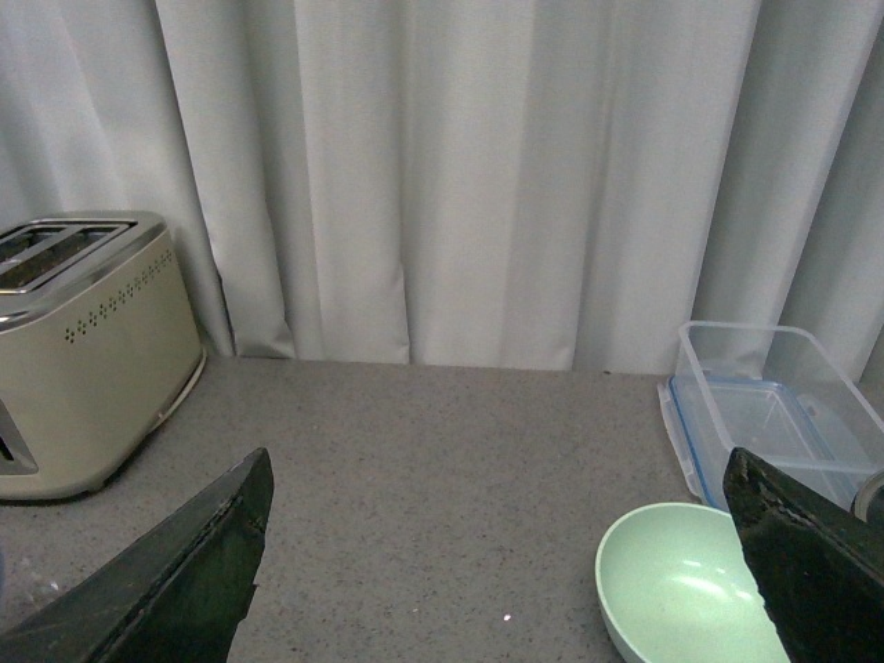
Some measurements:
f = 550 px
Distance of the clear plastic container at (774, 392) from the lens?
0.604 m

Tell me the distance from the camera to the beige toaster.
0.464 m

